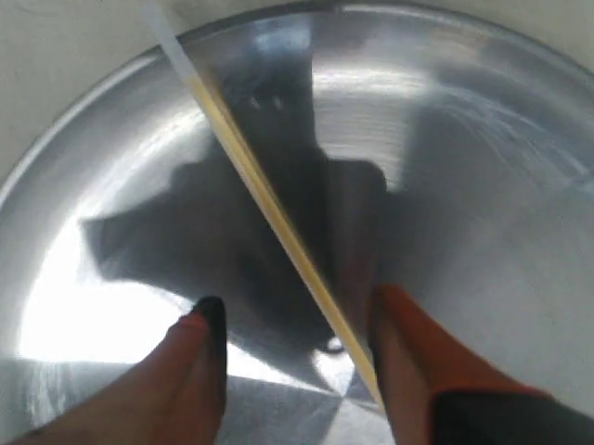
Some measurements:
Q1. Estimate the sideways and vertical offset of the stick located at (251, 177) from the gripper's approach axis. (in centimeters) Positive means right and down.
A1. (-1.6, -2.9)

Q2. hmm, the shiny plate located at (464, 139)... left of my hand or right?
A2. right

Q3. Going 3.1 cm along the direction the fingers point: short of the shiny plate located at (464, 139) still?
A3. yes

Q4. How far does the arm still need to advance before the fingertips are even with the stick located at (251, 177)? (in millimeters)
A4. 45

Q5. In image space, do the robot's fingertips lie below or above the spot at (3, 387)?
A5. above

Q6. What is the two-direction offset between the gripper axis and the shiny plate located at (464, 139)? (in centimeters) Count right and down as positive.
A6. (5.5, -4.1)

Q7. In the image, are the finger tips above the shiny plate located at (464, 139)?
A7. no

